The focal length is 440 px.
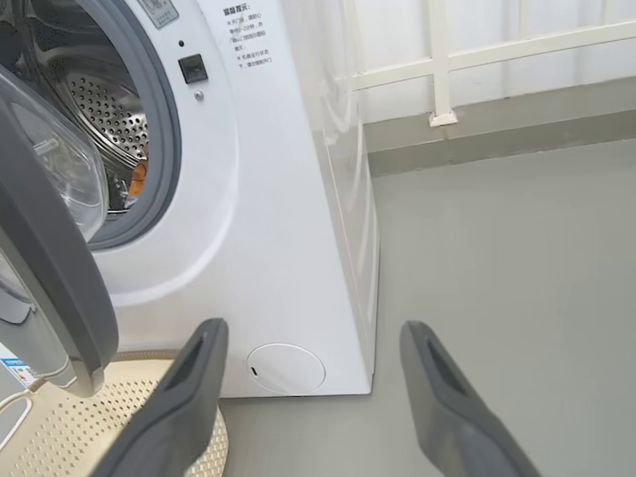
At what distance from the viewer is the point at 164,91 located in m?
0.395

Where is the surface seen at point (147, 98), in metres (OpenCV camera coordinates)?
(-0.154, -0.126, 0.394)

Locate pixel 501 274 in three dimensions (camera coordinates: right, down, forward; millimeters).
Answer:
(304, 61, 737)

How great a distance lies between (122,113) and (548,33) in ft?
3.188

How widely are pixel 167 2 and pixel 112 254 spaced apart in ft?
0.952

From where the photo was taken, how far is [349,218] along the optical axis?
51.6cm

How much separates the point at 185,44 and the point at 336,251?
231 mm

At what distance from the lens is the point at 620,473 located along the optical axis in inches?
17.01

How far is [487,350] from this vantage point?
60.5 centimetres

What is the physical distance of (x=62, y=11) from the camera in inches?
24.89

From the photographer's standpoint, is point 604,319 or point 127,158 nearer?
point 604,319

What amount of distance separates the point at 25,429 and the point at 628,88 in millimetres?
1413

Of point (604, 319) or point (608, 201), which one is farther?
point (608, 201)

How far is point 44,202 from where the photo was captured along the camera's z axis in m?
0.221

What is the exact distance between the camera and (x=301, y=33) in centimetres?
38.0

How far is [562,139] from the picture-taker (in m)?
1.060

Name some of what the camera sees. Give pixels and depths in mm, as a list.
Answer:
- white washing machine [273,236]: 442 mm
- cream basket [86,449]: 595 mm

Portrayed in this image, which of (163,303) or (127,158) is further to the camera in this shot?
(127,158)
